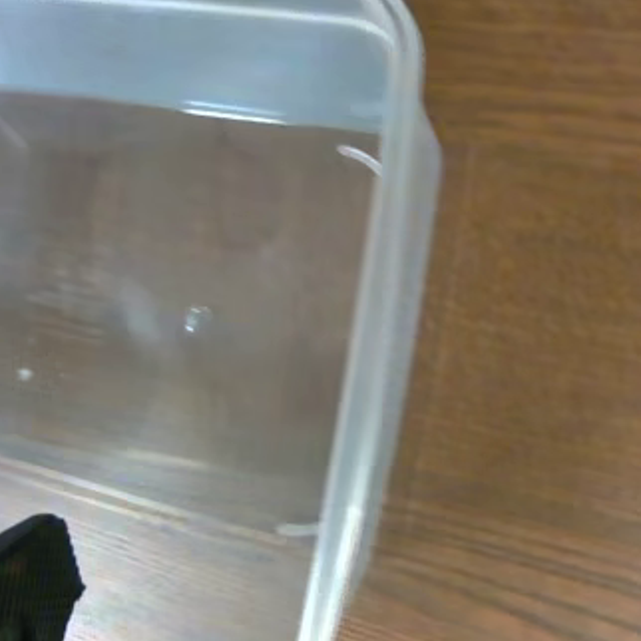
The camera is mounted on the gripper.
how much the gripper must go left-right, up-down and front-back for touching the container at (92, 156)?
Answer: left 121 mm, up 18 mm, forward 202 mm
